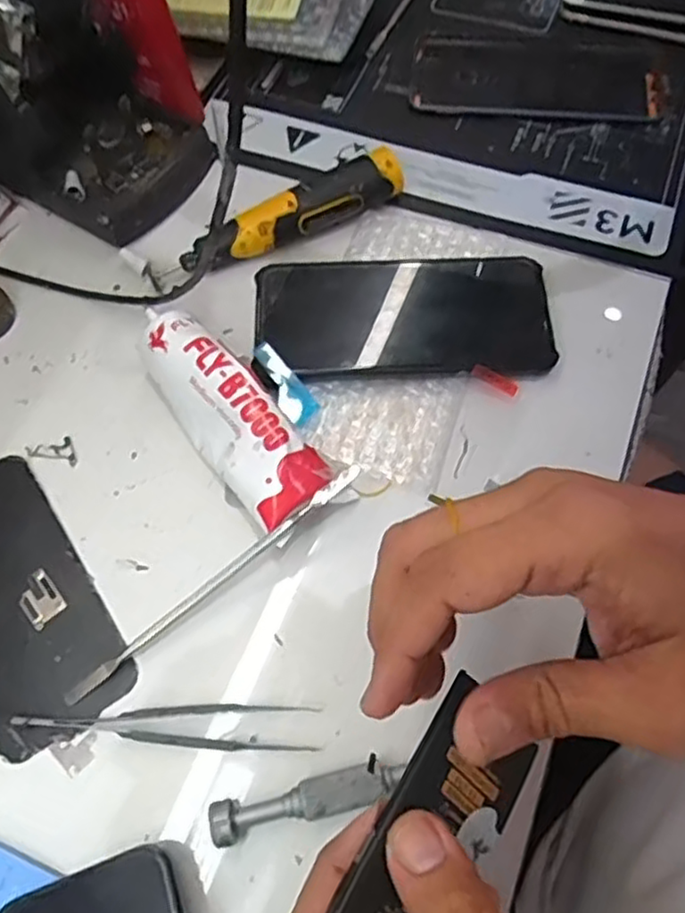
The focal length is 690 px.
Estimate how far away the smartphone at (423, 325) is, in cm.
38.7
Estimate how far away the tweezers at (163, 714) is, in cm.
30.8
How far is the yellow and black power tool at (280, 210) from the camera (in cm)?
41.9
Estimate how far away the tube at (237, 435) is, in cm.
35.8
